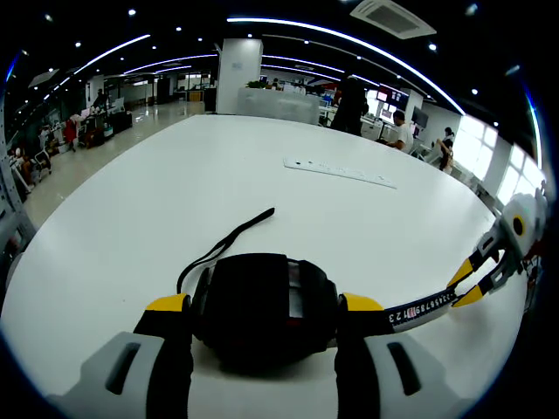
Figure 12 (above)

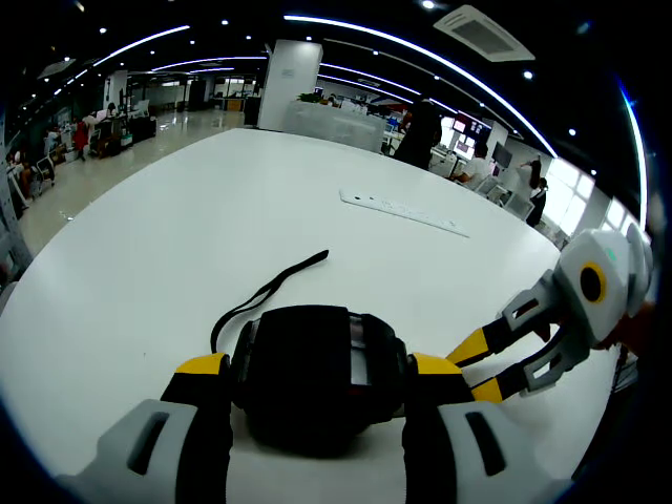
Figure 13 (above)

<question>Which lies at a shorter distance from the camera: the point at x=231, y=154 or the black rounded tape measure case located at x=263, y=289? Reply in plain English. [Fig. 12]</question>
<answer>Looks like the black rounded tape measure case located at x=263, y=289.</answer>
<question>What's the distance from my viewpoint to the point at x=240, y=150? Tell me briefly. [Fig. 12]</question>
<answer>About 43.3 cm.</answer>
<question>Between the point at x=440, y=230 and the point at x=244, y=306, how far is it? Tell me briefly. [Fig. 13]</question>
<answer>Somewhere around 39.5 cm.</answer>
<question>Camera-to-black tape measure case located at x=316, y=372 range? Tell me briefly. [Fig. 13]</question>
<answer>Estimated at 7.2 cm.</answer>
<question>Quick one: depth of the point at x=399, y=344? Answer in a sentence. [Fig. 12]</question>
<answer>I'd say 4.9 cm.</answer>
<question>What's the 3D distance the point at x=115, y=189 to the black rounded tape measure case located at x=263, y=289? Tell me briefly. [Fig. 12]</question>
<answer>34.7 cm or so.</answer>
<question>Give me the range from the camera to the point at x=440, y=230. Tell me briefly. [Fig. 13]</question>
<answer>Looks like 41.0 cm.</answer>
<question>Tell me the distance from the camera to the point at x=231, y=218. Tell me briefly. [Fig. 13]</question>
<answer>Looks like 27.1 cm.</answer>
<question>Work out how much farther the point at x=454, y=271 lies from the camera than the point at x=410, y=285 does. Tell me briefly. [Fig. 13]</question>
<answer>4.9 cm farther.</answer>
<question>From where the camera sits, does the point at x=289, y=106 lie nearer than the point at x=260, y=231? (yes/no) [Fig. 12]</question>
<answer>no</answer>
